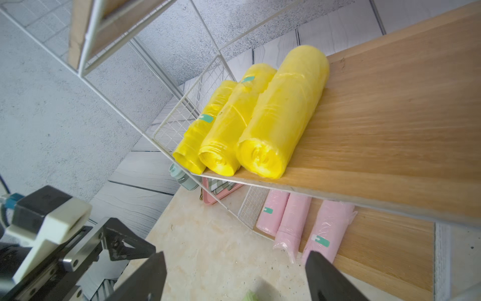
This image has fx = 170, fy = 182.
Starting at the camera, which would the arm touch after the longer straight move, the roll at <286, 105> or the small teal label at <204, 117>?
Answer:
the small teal label
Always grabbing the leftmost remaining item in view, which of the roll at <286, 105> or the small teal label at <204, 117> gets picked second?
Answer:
the roll
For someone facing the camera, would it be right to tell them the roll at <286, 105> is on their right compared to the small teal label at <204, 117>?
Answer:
no
